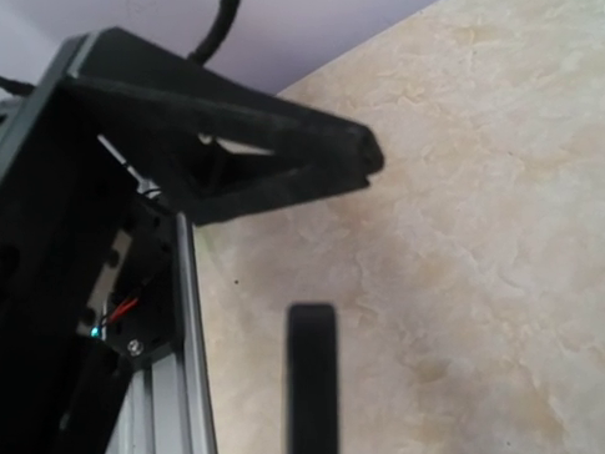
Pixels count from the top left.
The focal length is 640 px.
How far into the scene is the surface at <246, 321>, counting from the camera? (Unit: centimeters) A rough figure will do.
45 cm
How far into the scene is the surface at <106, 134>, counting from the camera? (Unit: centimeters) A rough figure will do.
17 cm
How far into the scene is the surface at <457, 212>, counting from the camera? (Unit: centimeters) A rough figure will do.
41 cm
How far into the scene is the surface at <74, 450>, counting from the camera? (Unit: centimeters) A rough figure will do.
16 cm
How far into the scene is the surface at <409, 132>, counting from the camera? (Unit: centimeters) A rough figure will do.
50 cm
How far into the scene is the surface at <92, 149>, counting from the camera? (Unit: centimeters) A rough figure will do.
17 cm
